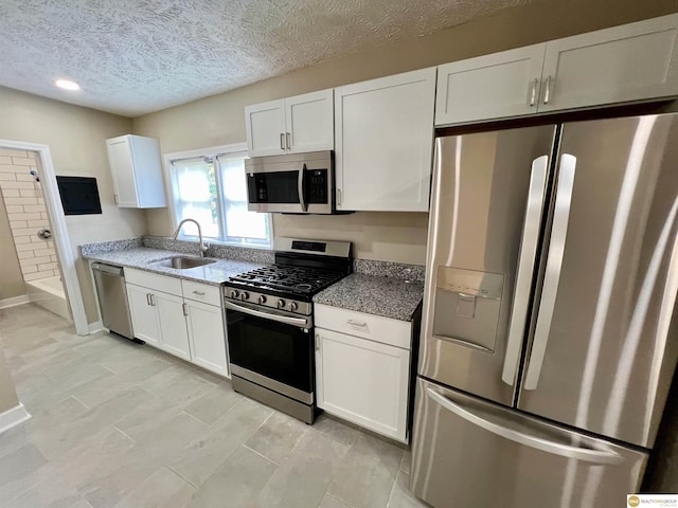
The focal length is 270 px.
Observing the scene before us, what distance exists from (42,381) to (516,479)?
350 centimetres

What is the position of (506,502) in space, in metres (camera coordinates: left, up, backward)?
(-0.71, -1.04, -1.13)

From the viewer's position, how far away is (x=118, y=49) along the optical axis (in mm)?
1826

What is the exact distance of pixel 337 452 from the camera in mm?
1688

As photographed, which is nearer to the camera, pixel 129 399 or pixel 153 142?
pixel 129 399

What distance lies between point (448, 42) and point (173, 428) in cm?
313

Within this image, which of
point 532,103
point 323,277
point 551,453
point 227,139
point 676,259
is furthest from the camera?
point 227,139

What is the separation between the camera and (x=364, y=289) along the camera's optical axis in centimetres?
184

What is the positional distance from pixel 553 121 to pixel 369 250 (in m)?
1.33

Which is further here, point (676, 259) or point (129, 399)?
point (129, 399)

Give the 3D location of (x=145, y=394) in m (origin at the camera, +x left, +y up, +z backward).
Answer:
(1.57, -1.14, -2.19)

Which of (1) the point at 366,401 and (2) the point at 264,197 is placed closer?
(1) the point at 366,401

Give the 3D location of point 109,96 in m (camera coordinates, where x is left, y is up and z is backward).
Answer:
(2.28, 1.56, -2.68)

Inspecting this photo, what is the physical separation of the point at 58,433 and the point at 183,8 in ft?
9.07

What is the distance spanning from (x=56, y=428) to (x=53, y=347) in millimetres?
1480

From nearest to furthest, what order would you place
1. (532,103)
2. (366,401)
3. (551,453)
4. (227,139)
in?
1. (551,453)
2. (532,103)
3. (366,401)
4. (227,139)

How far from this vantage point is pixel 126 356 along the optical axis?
2.73 metres

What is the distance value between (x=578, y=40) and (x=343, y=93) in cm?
113

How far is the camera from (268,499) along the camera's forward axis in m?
1.42

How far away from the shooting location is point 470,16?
1.56 meters

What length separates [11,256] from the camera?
3.96 metres

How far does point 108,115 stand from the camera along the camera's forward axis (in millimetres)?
3186

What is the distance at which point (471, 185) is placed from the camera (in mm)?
1052
